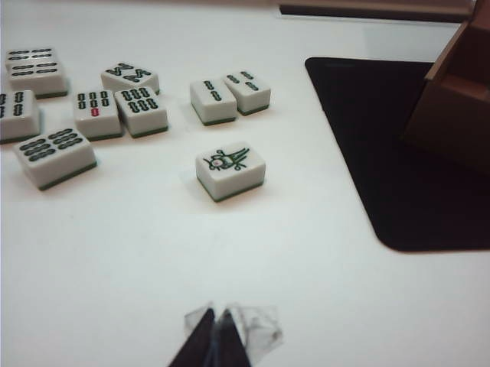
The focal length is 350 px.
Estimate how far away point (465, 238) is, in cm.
24.2
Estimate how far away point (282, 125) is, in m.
0.328
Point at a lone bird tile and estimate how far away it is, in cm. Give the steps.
Position in the image: (230, 170)
Opposite edges: (199, 182), (261, 158)
Apparent size = √((261 − 199)² + (182 − 158)²) = 66 px
True size ≈ 4.8 cm
Distance = focal length × true size ÷ apparent size = 350 × 4.8 ÷ 66 = 25.5 cm
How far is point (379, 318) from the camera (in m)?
0.197
